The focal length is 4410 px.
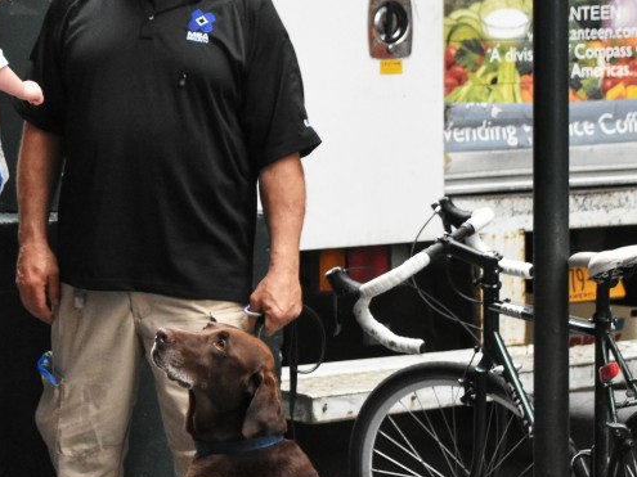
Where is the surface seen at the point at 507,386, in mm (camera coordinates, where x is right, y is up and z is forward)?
(507, -397, 11847)

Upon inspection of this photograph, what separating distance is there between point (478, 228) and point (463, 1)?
3.20 meters

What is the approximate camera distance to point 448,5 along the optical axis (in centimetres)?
1479

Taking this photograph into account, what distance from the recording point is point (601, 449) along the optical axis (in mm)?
10328

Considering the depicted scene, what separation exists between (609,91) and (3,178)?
6.36 meters

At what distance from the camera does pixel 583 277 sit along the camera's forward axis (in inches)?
583

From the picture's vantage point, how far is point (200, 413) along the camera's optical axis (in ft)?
32.0

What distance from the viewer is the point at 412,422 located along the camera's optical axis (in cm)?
1257

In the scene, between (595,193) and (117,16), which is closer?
(117,16)

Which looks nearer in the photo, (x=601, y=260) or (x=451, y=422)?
(x=601, y=260)

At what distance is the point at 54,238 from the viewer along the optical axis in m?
11.1

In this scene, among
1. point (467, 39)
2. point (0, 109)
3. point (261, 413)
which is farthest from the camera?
point (467, 39)

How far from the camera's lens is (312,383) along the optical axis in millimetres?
13680

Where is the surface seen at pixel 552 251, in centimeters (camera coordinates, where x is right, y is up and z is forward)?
(54, -3, 1023)

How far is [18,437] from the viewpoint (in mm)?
11190

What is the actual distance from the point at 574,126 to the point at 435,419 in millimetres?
2904

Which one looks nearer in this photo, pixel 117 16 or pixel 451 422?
pixel 117 16

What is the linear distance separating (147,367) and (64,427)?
0.97 feet

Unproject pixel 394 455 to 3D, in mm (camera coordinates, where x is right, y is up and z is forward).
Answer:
(218, -626, 12703)

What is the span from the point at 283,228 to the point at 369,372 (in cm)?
358

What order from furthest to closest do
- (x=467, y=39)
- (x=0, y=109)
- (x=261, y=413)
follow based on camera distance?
(x=467, y=39) > (x=0, y=109) > (x=261, y=413)

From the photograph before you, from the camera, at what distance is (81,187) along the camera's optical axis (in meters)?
10.7

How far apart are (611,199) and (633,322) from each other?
3.47 ft
